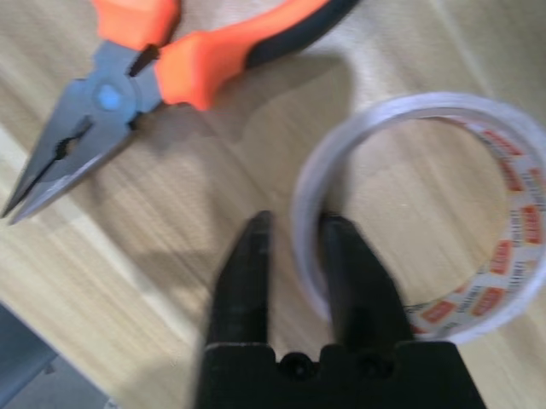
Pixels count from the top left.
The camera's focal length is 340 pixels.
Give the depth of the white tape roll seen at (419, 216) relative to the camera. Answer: About 117 millimetres.
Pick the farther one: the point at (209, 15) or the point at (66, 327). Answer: The point at (66, 327).
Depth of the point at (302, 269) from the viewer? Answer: About 110 millimetres.
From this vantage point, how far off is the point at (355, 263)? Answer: About 93 millimetres.
